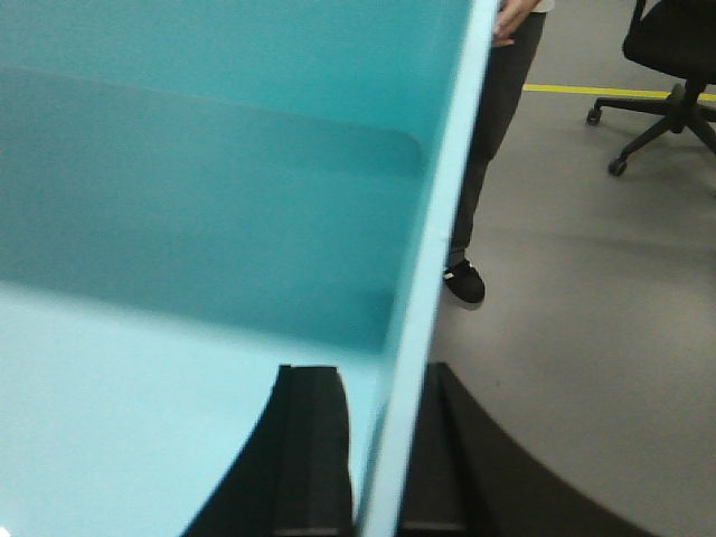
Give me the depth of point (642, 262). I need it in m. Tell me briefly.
Roughly 1.65 m.
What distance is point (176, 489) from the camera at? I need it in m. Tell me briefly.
Roughly 0.21 m from the viewpoint.
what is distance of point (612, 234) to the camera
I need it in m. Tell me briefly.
About 1.73 m from the camera.
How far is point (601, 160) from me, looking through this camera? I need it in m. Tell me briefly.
Estimated at 2.00 m.
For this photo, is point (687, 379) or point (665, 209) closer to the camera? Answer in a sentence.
Point (687, 379) sits closer.
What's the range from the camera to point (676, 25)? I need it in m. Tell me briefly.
Estimated at 1.78 m.
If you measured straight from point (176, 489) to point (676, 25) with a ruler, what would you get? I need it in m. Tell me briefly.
Straight line: 2.07 m.
